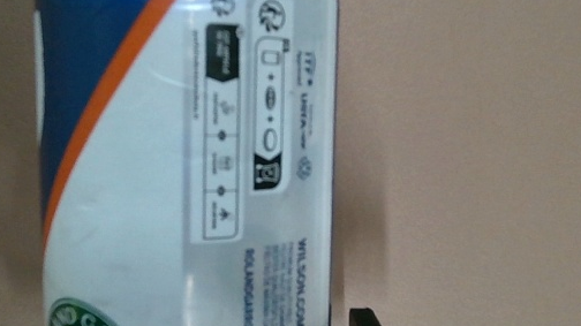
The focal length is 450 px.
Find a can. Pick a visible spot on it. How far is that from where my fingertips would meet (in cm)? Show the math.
Where the fingertips would meet: pixel (218, 319), depth ≈ 16.4 cm
Can: pixel (189, 168), depth ≈ 8.5 cm
Ahead = object depth - fingertip depth = 8.5 - 16.4 = -7.9 cm
Right of the fingertips ≈ 0.0 cm
Down from the fingertips ≈ -5.8 cm
Distance = sqrt(ahead^2 + right^2 + down^2) = sqrt((-7.9)^2 + 0.0^2 + (-5.8)^2) = 9.8 cm
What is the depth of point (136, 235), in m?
0.086
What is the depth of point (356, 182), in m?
0.163
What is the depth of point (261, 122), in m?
0.089
